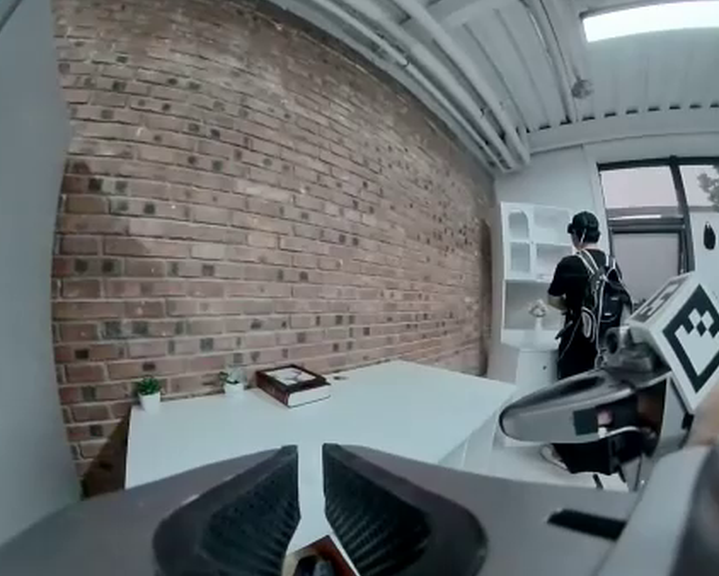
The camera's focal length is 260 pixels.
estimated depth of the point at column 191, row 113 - 66.5 centimeters
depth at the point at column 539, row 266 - 206.1 centimeters
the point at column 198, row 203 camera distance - 69.0 centimeters
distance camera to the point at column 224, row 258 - 74.8 centimeters
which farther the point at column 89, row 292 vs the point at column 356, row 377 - The point at column 356, row 377
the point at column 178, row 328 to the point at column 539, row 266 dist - 252.9 centimeters
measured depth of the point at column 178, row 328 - 63.1 centimeters
